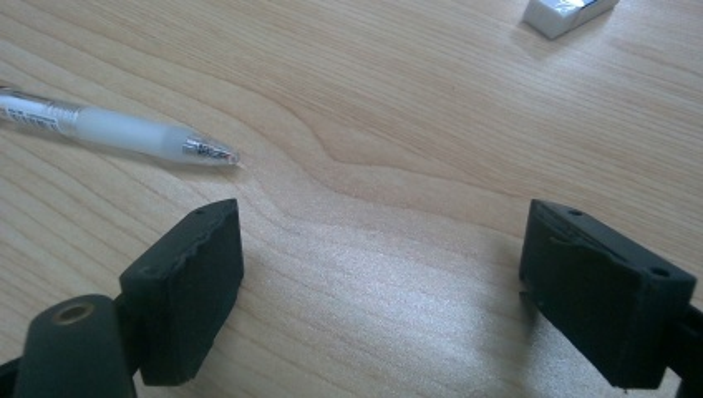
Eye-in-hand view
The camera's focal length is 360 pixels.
Can you tell how far the pen @ x=106, y=128 is from the camera in inches? Answer in JSON. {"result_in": 4.6}
farther from camera: pixel x=538, y=337 than pixel x=226, y=178? Answer in JSON. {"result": false}
If I drew a straight line from pixel x=362, y=334 to the pen @ x=106, y=128, how long would it be in inches? Answer in JSON. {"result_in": 4.1}
